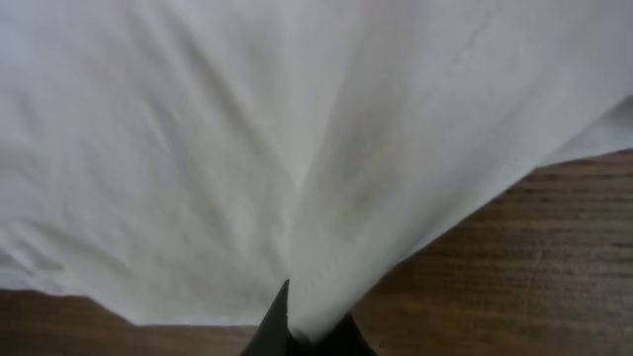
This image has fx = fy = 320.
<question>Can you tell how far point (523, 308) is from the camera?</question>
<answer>87 millimetres</answer>
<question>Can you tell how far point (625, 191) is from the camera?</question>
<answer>74 millimetres</answer>
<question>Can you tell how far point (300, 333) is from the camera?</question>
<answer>64 millimetres</answer>
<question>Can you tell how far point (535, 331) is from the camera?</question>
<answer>89 millimetres</answer>
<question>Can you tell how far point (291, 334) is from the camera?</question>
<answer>62 millimetres</answer>
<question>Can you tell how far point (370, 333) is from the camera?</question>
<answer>102 millimetres</answer>
